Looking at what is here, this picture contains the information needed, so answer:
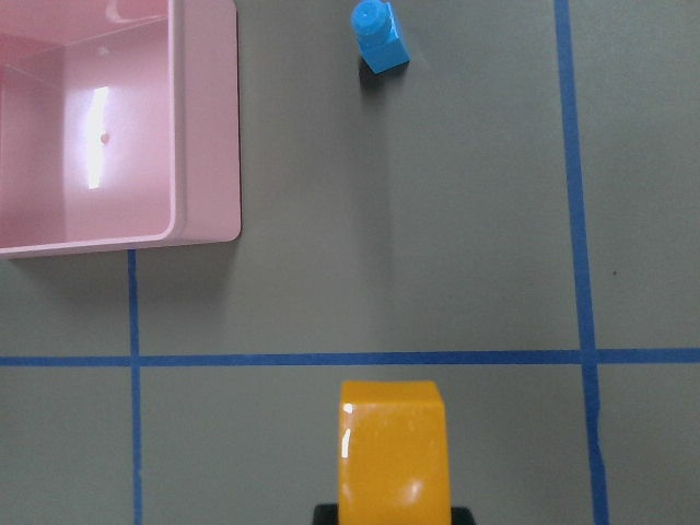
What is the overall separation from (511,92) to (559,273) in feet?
0.46

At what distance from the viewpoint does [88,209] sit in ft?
1.66

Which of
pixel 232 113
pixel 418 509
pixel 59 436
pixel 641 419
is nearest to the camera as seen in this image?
pixel 418 509

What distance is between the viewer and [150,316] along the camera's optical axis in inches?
18.67

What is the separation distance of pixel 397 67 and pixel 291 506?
1.215 feet

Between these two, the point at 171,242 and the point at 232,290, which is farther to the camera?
the point at 232,290

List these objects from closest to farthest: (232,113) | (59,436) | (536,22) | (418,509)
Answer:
(418,509)
(536,22)
(232,113)
(59,436)

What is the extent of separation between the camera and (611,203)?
35.2 centimetres

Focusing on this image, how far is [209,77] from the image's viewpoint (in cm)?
40.7

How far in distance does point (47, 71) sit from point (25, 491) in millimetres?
437

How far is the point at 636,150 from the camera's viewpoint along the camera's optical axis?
0.35m

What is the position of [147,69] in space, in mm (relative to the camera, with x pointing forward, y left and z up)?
(491, 198, 186)

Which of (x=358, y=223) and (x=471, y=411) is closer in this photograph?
(x=471, y=411)

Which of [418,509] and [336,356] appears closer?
[418,509]

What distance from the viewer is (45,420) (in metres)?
0.51

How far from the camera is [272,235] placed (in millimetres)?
438

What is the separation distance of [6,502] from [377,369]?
0.43 metres

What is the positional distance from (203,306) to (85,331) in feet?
0.46

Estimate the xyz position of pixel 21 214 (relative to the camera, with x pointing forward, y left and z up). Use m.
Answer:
(0.536, 0.350, 0.049)

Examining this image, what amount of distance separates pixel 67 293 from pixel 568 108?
488 millimetres

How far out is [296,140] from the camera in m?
0.44

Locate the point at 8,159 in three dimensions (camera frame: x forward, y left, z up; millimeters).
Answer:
(547, 372, 110)

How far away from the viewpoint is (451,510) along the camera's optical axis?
0.462 ft
